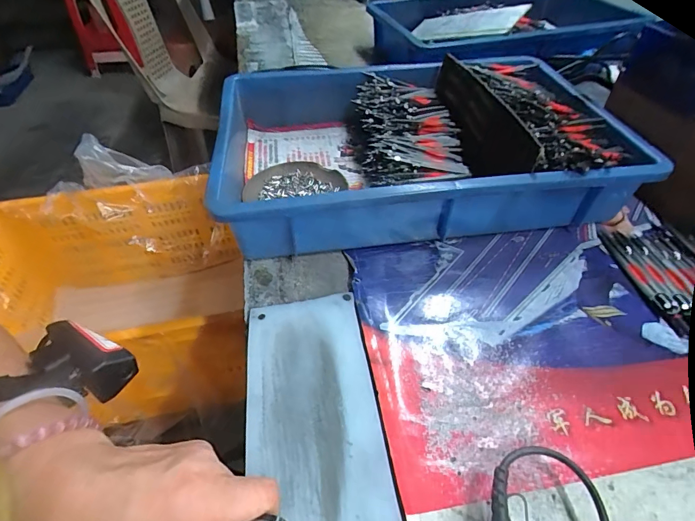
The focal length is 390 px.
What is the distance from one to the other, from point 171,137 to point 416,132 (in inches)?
44.46

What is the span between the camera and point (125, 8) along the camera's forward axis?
113.7cm

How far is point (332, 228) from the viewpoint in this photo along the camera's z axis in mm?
364

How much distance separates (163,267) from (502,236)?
2.318 feet

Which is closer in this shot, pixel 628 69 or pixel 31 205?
pixel 628 69

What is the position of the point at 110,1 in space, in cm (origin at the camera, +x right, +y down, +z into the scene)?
(-67.9, -74.0, 111.4)

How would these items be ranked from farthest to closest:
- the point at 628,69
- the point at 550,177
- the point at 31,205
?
the point at 31,205 > the point at 628,69 > the point at 550,177

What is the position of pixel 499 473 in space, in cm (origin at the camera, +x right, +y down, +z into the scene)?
(9.4, 13.2, 24.1)

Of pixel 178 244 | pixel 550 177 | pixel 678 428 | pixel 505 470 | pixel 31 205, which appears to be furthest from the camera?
pixel 178 244

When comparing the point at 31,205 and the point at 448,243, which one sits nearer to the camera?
the point at 448,243

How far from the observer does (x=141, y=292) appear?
2.820 ft

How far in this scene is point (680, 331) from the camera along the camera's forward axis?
33.5 cm

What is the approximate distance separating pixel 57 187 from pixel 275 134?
1.523 ft

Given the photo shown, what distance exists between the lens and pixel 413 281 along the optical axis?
0.373 metres

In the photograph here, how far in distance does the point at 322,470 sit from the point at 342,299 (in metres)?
0.140

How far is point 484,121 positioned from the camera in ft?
1.453

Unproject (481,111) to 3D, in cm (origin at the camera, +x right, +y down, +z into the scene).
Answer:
(15.5, -17.2, 45.1)

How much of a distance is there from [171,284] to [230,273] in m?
0.135

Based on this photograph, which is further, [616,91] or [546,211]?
[616,91]

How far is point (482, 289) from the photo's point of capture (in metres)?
0.367

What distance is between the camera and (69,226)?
73.7cm

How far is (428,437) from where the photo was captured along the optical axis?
0.275 m

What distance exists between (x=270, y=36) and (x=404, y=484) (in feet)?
3.086
